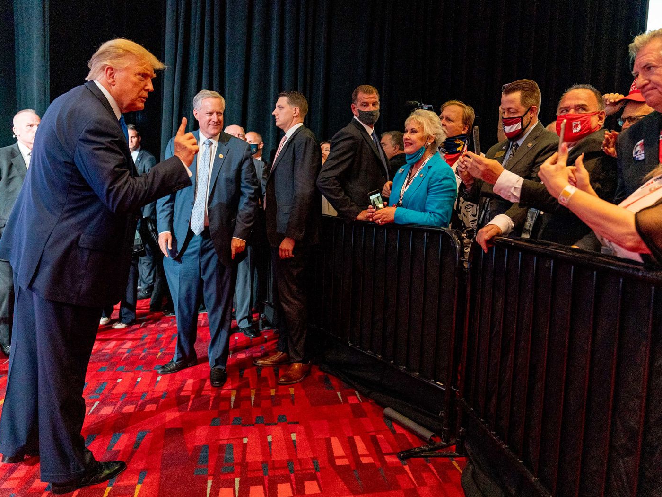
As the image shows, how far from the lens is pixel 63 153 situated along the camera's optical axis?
192cm

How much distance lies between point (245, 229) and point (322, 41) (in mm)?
3393

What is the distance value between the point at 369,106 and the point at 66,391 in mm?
2472

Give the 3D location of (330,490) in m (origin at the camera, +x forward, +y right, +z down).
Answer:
(2.07, 0.00, 1.01)

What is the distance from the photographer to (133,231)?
2179 mm

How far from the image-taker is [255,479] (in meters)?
2.15

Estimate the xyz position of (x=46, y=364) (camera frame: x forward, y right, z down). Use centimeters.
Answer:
(201, -114, 46)

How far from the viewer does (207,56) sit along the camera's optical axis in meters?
5.63

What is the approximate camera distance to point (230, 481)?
213 cm

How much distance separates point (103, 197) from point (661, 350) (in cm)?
188

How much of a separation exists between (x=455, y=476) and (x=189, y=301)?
2031 millimetres

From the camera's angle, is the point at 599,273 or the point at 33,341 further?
the point at 33,341

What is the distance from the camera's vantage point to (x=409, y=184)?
302 centimetres

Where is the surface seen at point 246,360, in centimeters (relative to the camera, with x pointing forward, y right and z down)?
(374, -64, 84)

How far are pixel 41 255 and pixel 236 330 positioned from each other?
2802 mm

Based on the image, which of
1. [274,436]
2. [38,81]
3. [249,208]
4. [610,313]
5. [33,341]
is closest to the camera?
[610,313]

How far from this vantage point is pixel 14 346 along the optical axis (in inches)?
81.6

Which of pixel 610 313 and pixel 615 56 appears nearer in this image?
pixel 610 313

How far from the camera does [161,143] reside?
18.2ft

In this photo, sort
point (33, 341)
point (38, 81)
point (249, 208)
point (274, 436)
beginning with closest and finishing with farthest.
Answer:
1. point (33, 341)
2. point (274, 436)
3. point (249, 208)
4. point (38, 81)

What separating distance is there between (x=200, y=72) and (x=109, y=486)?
15.6 feet

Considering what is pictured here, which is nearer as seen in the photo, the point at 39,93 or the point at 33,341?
the point at 33,341

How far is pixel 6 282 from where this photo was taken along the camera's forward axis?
3713 millimetres
